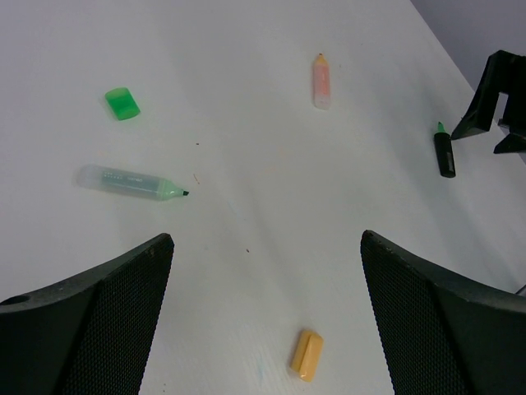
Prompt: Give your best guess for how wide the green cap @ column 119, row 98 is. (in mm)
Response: about 26 mm

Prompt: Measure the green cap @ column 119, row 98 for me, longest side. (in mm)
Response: about 37 mm

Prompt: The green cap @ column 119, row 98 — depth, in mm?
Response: about 353 mm

